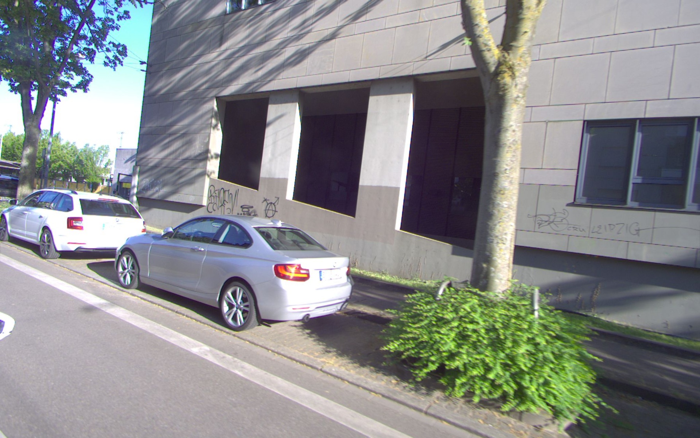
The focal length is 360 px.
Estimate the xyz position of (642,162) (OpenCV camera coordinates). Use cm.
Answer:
(560, -122, 692)

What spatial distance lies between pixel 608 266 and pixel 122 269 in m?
9.05

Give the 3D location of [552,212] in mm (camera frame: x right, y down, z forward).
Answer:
(4194, -322, 7525)

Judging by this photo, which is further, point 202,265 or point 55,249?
point 55,249

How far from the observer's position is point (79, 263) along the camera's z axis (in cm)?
766

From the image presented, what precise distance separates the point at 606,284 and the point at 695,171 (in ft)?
8.02

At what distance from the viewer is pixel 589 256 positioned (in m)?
7.28

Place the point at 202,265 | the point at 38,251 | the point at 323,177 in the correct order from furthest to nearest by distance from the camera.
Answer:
the point at 323,177, the point at 38,251, the point at 202,265

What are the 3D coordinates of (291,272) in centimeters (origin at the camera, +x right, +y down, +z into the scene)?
(-74, 52, 443)

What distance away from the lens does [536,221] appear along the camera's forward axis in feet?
25.1

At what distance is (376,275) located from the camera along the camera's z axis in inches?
372

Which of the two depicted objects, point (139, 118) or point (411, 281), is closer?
point (411, 281)

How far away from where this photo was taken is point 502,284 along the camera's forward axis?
404 centimetres

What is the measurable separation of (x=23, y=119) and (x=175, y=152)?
4.51 metres

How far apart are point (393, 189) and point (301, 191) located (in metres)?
10.9

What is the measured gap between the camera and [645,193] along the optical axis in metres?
6.84

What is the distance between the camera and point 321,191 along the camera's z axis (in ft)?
62.4

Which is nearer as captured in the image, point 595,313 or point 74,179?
point 595,313

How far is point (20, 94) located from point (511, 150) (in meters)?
17.0

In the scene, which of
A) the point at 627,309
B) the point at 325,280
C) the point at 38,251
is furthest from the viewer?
the point at 38,251

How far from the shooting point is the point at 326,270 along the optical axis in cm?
476

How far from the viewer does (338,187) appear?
22.9 m

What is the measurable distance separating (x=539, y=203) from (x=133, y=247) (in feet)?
25.6
